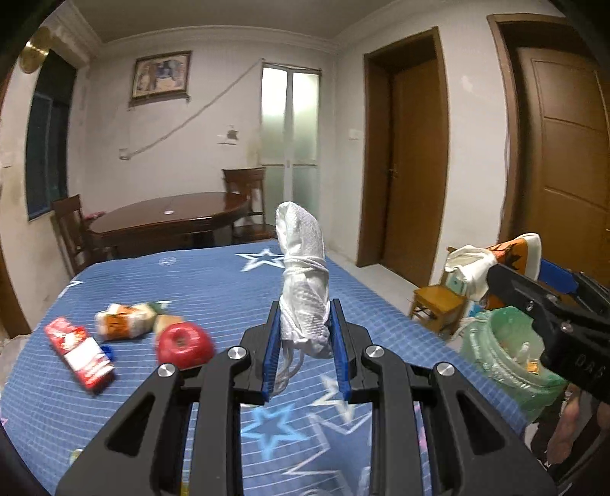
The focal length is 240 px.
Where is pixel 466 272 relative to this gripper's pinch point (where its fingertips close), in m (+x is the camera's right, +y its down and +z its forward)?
(0.113, -0.021, 0.007)

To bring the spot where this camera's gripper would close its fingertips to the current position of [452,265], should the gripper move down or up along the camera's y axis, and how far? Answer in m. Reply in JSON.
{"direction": "up", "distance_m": 0.024}

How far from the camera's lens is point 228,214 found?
1123 mm

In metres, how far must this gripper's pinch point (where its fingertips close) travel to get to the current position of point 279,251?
0.482

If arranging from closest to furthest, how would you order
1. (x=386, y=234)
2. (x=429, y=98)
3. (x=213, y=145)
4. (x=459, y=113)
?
(x=459, y=113)
(x=429, y=98)
(x=213, y=145)
(x=386, y=234)

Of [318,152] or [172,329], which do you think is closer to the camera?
[172,329]

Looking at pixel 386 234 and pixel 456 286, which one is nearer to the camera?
pixel 456 286

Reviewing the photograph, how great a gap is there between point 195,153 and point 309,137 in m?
1.197

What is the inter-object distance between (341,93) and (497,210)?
193.8 centimetres

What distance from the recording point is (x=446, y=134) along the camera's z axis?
1.210m

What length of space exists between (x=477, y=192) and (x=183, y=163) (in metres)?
2.280

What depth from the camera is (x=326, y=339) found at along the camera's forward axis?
101 millimetres

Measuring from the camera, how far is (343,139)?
7.274 ft

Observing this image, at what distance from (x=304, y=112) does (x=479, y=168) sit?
1829mm

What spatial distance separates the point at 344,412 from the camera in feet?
0.633

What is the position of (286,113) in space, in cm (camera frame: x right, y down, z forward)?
(-21.2, -142.0, 210.0)

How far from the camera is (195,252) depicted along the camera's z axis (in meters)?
0.593

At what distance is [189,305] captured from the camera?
0.368 meters

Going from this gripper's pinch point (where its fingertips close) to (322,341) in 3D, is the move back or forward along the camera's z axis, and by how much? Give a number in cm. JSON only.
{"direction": "back", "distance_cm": 3.0}

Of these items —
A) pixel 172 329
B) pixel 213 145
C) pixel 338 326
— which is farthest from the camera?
pixel 213 145

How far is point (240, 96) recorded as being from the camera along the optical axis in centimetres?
178.5

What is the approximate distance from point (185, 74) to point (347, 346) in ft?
7.881

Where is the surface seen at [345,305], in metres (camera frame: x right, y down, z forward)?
(0.064, 0.088, 0.379)

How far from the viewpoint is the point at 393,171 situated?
2033 millimetres

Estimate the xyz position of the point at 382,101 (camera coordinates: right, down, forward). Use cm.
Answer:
(70.8, -141.9, 178.9)

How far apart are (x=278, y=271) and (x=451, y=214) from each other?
4.362 ft

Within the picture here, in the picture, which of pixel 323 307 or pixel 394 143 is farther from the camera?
pixel 394 143
